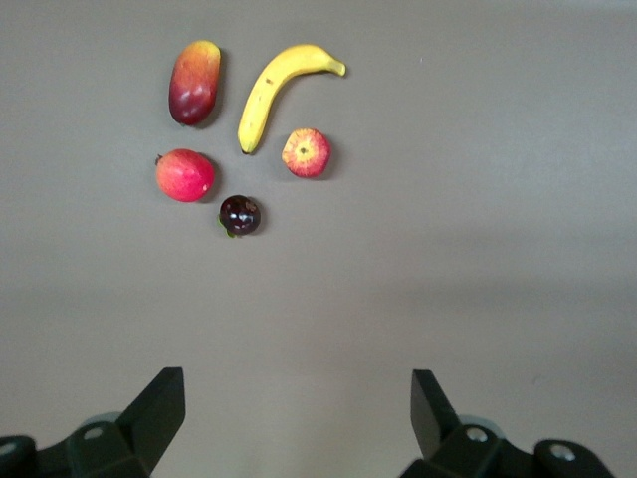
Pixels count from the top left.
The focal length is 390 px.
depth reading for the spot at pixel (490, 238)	58.8 centimeters
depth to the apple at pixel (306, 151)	52.7 centimeters
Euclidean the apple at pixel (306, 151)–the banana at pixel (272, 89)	10.8 centimeters
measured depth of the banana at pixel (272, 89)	54.6 centimeters
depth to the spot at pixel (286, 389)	64.3 centimeters
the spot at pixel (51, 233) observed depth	62.9 centimeters
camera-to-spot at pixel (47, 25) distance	58.6 centimeters
